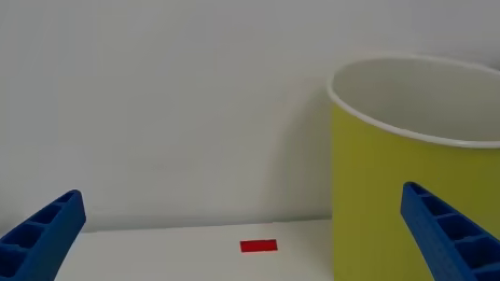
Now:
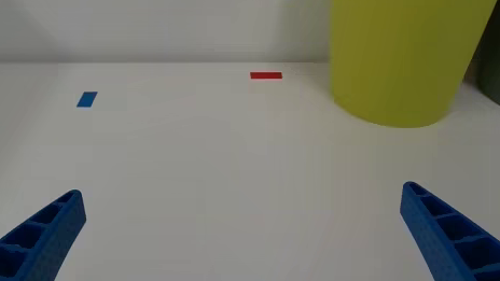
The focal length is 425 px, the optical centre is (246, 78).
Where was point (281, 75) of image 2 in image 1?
[276, 245]
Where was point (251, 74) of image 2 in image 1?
[243, 245]
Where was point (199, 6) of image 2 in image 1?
[180, 168]
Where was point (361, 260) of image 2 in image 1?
out of view
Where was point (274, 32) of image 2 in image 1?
[264, 191]
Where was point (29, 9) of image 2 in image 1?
out of view
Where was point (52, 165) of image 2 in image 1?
out of view
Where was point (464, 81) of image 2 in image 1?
hidden
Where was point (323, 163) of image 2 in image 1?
out of view
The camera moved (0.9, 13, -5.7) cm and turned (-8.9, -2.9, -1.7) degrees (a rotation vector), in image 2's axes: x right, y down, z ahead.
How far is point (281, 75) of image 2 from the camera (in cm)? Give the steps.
In image 1: (276, 245)
Lens distortion: small
With the camera's turn undone = (276, 245) rotated by (8.9, 2.9, 1.7) degrees = (292, 174)
Disparity in y = 174 - 75 = 99 px
Pixels from centre = 174 - 78 = 96 px
Depth = (focal length * move down - pixels from centre * move ahead) / disparity = (425 * 13 - 96 * (-5.7)) / 99 = (5525 - (-547.2)) / 99 = 6072.2 / 99 = 61.3 cm
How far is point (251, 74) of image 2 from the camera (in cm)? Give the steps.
In image 1: (243, 245)
Lens distortion: small
With the camera's turn undone = (243, 245) rotated by (8.9, 2.9, 1.7) degrees = (260, 173)
Disparity in y = 173 - 74 = 99 px
Pixels from centre = 173 - 78 = 95 px
Depth = (focal length * move down - pixels from centre * move ahead) / disparity = (425 * 13 - 95 * (-5.7)) / 99 = (5525 - (-541.5)) / 99 = 6066.5 / 99 = 61.3 cm
